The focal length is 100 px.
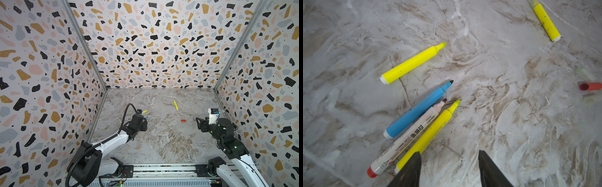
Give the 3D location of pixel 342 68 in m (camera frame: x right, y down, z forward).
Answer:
(-0.166, -0.043, 0.161)

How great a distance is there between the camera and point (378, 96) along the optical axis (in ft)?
0.52

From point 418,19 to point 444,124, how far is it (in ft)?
0.64

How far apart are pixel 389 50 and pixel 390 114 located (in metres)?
0.10

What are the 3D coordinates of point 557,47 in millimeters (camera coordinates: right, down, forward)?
(258, -115, 254)

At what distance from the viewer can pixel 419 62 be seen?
17.6 centimetres

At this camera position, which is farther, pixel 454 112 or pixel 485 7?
pixel 485 7

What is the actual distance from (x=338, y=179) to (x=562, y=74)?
0.43 meters

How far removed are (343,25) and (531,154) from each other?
0.38 metres

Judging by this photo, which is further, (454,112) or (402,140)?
(454,112)

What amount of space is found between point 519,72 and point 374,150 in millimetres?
280

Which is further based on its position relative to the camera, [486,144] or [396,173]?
[486,144]

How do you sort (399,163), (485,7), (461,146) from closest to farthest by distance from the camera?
1. (399,163)
2. (461,146)
3. (485,7)

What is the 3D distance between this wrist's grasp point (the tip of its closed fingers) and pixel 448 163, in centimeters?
7.1

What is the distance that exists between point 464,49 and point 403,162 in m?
0.20

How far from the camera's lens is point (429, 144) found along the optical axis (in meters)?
0.15

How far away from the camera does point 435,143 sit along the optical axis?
0.16 m

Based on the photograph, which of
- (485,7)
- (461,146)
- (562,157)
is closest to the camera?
(461,146)

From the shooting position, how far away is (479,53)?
21.1 centimetres

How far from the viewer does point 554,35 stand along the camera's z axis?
248mm

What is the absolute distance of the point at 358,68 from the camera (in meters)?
0.17

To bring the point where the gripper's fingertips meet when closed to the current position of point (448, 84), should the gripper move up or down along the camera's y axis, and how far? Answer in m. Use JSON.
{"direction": "up", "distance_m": 0.072}

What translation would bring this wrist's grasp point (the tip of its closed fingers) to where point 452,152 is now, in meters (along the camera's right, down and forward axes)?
(0.003, 0.025, 0.064)

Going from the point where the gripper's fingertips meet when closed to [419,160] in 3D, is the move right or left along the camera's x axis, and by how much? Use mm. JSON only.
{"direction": "left", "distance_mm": 26}

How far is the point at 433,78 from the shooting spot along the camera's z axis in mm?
182

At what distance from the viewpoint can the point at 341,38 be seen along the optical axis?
172 mm

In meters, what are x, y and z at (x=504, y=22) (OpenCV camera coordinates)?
(0.124, -0.166, 0.245)
